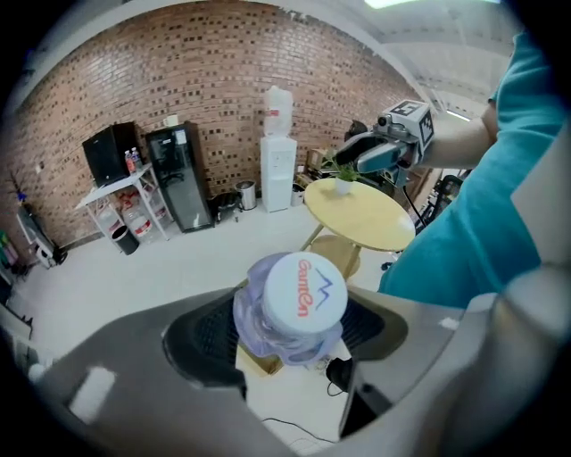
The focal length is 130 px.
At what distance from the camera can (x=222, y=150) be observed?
1349 mm

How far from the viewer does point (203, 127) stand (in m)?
1.110

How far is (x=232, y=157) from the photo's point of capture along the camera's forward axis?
1452 millimetres

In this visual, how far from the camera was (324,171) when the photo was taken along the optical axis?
176.0 cm

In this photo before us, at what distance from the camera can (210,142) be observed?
4.043 feet
